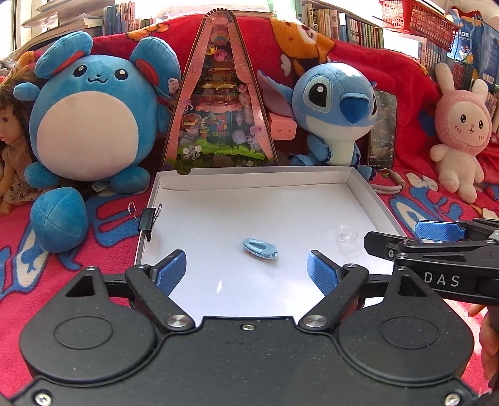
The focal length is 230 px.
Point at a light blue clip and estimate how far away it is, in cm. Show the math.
Pixel: (264, 250)
Edge pixels: (242, 242), (277, 254)
Apparent size = sqrt((277 - 242)**2 + (254 - 242)**2) = 37 px
True size ~ 3.9 cm
Depth = focal length * true size / apparent size = 230 * 3.9 / 37 = 24.2 cm
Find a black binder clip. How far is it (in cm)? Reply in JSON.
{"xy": [146, 220], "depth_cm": 22.9}
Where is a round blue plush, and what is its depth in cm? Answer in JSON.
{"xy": [59, 220], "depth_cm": 19.3}
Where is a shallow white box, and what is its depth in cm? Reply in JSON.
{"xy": [295, 209], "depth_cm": 30.8}
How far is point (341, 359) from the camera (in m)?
0.043
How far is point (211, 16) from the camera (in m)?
0.201
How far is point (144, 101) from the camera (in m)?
0.266
